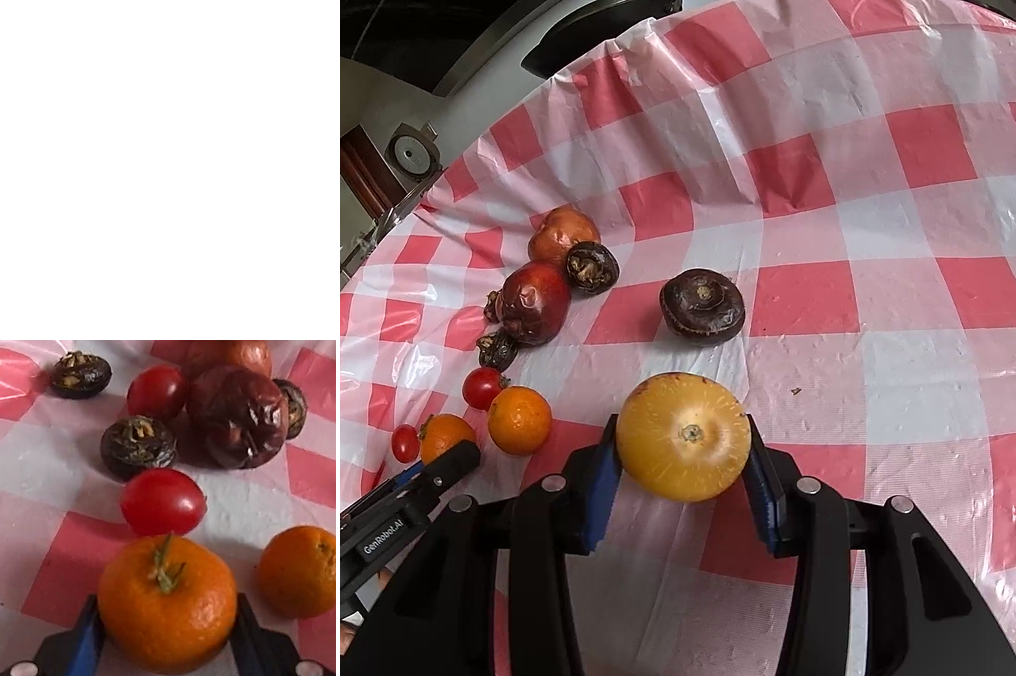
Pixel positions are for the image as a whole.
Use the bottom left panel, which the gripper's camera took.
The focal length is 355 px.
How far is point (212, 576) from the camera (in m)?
0.10
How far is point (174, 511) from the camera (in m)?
0.15
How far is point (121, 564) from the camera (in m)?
0.11
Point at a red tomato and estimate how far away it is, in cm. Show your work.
Position in the image: (164, 502)
Opposite edges: (119, 503), (206, 500)
Size in the image = √((206 - 119)² + (503 - 500)²) = 87 px
Real size ≈ 3.8 cm
Depth = focal length × real size / size in the image = 355 × 3.8 / 87 = 15.5 cm
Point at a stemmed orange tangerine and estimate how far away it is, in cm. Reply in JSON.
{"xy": [166, 601], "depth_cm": 9.8}
